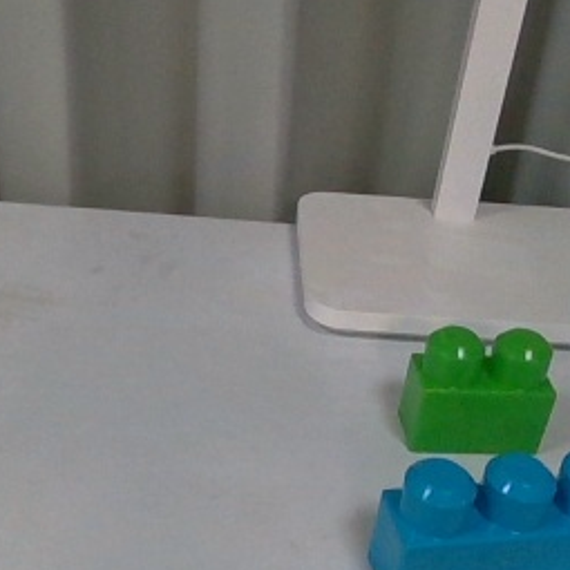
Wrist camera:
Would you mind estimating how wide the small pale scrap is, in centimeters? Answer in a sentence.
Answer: I don't see a small pale scrap.
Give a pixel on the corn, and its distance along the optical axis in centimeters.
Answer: This photo doesn't show any corn.
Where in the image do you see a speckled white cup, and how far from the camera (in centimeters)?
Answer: The camera can't see the speckled white cup from here.
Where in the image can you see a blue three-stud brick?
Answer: (x=504, y=528)
